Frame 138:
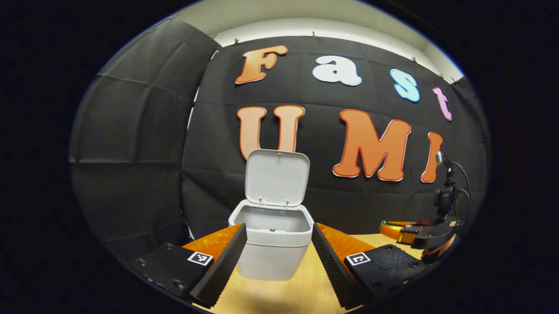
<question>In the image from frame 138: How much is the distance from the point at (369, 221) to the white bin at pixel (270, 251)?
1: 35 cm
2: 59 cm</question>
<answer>2</answer>
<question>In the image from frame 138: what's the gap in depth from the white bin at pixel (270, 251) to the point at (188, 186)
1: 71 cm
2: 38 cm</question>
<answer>2</answer>
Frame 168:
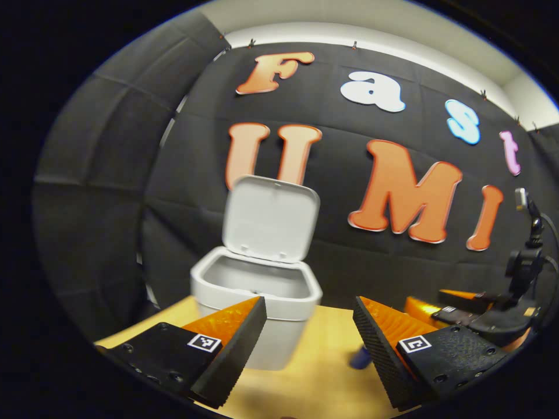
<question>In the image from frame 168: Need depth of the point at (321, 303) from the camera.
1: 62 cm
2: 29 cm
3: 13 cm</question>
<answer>1</answer>
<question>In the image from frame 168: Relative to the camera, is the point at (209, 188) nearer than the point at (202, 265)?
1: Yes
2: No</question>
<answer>2</answer>
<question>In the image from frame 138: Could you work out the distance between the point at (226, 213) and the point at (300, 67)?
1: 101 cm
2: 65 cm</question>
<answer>1</answer>
